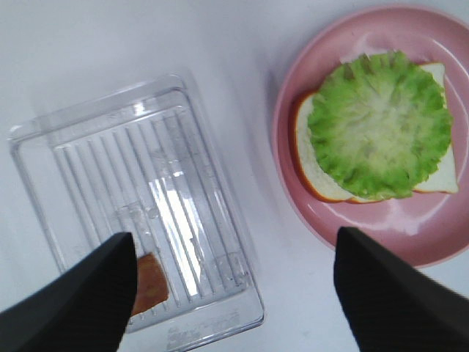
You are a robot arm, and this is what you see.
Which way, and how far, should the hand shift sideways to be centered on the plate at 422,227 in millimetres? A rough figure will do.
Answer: right: 169
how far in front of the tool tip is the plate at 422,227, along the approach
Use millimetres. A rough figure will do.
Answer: 175
